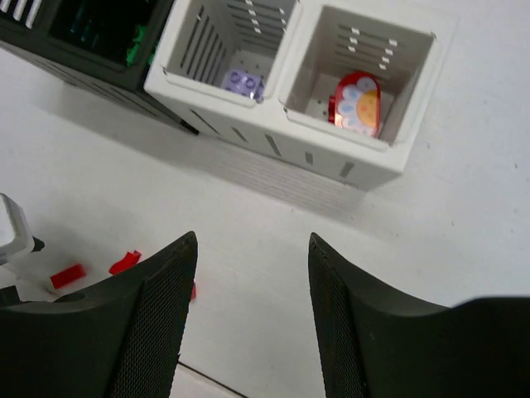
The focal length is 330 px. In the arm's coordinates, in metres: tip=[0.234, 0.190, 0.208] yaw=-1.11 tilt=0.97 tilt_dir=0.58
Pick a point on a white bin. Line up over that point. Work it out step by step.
White bin: pixel (394, 41)
Spot straight below the gripper: (290, 232)
Gap right in the picture ≈ 0.083 m
Gap up in the picture ≈ 0.134 m
Picture right, in the arm's axes = (cos(yaw), sin(yaw)) = (cos(-1.11), sin(-1.11)) = (0.445, -0.896)
Picture up, in the arm's axes = (-sin(yaw), cos(yaw)) = (0.896, 0.445)
Move = gap right × picture right + gap up × picture up = 0.083 × (0.445, -0.896) + 0.134 × (0.896, 0.445) = (0.157, -0.015) m
Goal = tip + move = (0.234, 0.190) + (0.157, -0.015) = (0.391, 0.175) m
Distance to move = √(0.157² + (-0.015)²) = 0.158 m
Lined up before moving (within 0.02 m)? 0.158 ≥ 0.02, so no
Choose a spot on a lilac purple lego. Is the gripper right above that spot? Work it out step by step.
Lilac purple lego: pixel (243, 83)
Spot straight below the gripper: (290, 232)
Gap right in the picture ≈ -0.039 m
Gap up in the picture ≈ 0.141 m
Picture right, in the arm's axes = (cos(yaw), sin(yaw)) = (cos(-1.11), sin(-1.11)) = (0.445, -0.896)
Picture up, in the arm's axes = (-sin(yaw), cos(yaw)) = (0.896, 0.445)
Move = gap right × picture right + gap up × picture up = -0.039 × (0.445, -0.896) + 0.141 × (0.896, 0.445) = (0.109, 0.098) m
Goal = tip + move = (0.234, 0.190) + (0.109, 0.098) = (0.343, 0.288) m
Distance to move = √(0.109² + 0.098²) = 0.147 m
Lined up (within 0.02 m)? 0.147 ≥ 0.02, so no
